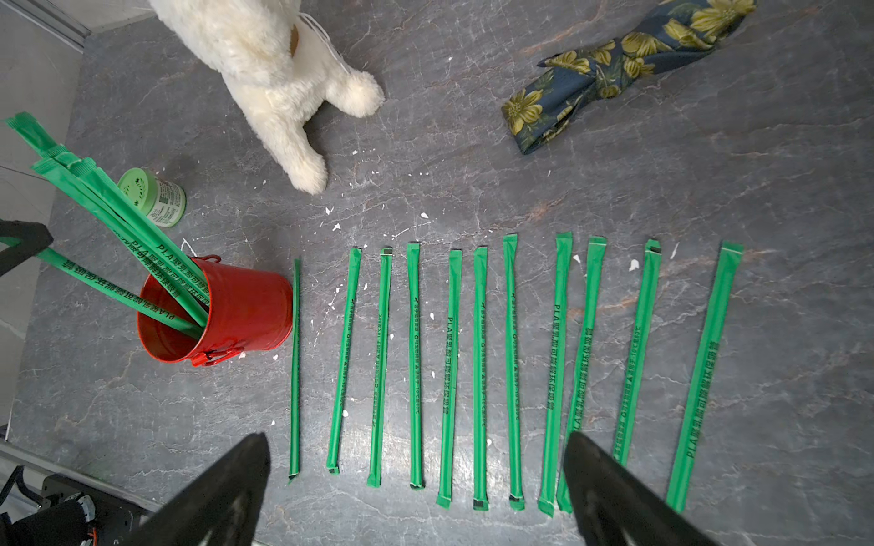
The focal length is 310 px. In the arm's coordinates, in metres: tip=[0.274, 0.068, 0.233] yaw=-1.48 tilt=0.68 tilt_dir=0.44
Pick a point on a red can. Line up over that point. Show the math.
Red can: pixel (246, 307)
Where the gripper would land: (482, 367)
Offset right in the image ≈ -0.229 m
Offset up in the image ≈ 0.053 m
Image right, in the arm's axes = (cos(yaw), sin(yaw)) = (cos(-1.48), sin(-1.48)) = (0.091, -0.996)
Image up, in the arm's axes = (-sin(yaw), cos(yaw)) = (0.996, 0.091)
Move = offset right * image right + offset up * image up = -0.229 * (0.091, -0.996) + 0.053 * (0.996, 0.091) = (0.032, 0.233) m
Goal = tip + move = (0.274, 0.068) + (0.032, 0.233) = (0.306, 0.301) m
Length of the move = sqrt(0.032^2 + 0.233^2) = 0.235 m
Lined up before the move (within 0.02 m)? 0.235 >= 0.02, so no
